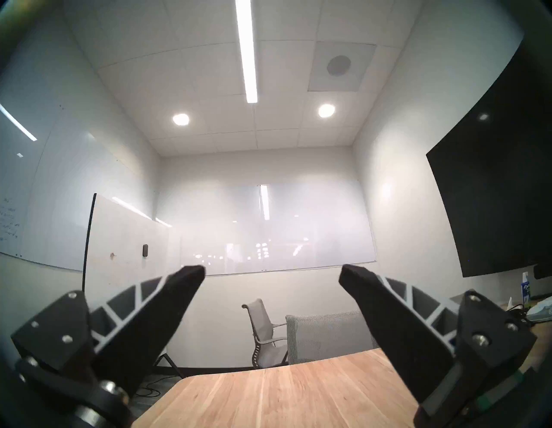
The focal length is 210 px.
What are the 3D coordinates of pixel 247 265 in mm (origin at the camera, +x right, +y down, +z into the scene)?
(-354, 682, 2695)

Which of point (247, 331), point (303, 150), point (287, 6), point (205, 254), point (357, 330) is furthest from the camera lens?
point (303, 150)

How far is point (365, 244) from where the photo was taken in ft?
9.11

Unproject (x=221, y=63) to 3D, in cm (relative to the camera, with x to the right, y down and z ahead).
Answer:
(-50.5, -142.3, 185.7)

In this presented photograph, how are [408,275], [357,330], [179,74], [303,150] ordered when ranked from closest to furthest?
[357,330], [179,74], [408,275], [303,150]

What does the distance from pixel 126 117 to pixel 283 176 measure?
218.2cm

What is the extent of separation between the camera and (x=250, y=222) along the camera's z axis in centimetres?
288.2

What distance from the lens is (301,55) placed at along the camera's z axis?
183.2 centimetres

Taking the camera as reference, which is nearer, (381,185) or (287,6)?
(287,6)

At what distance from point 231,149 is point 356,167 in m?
1.94

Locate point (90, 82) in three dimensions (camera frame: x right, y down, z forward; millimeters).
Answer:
(-1785, -1253, 1597)

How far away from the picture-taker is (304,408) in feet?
1.52

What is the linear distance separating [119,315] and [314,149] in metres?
3.44

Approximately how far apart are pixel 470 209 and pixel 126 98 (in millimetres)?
3299

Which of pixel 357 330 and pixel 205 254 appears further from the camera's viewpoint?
pixel 205 254

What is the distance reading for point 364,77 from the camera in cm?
209.3

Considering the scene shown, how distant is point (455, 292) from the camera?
55.94 inches

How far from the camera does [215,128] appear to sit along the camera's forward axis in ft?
8.91

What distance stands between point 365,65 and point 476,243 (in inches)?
75.43

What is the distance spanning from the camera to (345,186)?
305.9 cm

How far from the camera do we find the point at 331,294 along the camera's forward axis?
256.7 centimetres

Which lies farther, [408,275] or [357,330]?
[408,275]

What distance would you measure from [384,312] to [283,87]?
2537 mm
